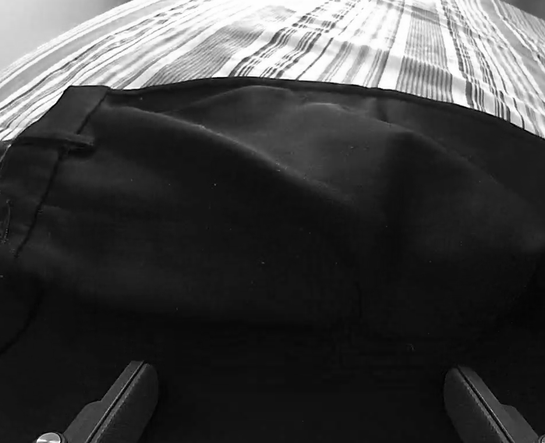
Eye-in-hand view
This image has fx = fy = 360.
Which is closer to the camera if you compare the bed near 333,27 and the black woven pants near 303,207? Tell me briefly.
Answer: It's the black woven pants.
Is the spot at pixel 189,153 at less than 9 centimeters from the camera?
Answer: no
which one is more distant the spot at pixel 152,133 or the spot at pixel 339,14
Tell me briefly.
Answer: Farther: the spot at pixel 339,14
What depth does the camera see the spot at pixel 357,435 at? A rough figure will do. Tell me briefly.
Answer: 10 centimeters.
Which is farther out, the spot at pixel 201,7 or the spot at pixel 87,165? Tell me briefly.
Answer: The spot at pixel 201,7 sits farther back.
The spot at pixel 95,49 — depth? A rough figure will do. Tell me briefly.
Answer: The depth is 34 centimeters.
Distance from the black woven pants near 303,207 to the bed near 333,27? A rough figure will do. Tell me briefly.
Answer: That's roughly 37 centimeters.
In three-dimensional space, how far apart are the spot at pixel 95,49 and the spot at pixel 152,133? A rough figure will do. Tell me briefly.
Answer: 30 centimeters
